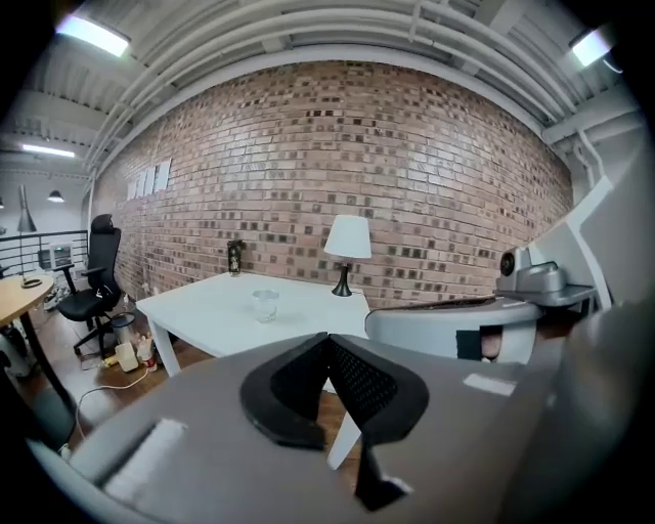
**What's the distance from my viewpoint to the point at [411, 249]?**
79 cm

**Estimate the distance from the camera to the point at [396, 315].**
8 cm

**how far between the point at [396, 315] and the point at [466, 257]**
106 cm

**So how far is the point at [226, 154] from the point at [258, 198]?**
46 cm

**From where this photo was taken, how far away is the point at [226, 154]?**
83 cm

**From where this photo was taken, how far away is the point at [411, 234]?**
78 cm

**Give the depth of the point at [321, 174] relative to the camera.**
79 cm

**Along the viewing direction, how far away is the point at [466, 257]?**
76 cm

